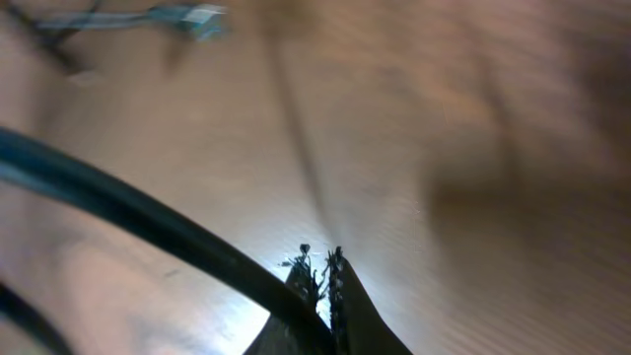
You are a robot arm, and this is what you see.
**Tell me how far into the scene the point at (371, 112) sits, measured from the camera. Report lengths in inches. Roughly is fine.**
7

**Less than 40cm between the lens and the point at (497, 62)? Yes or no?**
Yes

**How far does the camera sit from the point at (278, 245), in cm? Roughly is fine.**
19

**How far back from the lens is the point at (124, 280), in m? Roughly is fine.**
0.23

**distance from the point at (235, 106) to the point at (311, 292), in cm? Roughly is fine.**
16

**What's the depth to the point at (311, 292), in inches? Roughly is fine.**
3

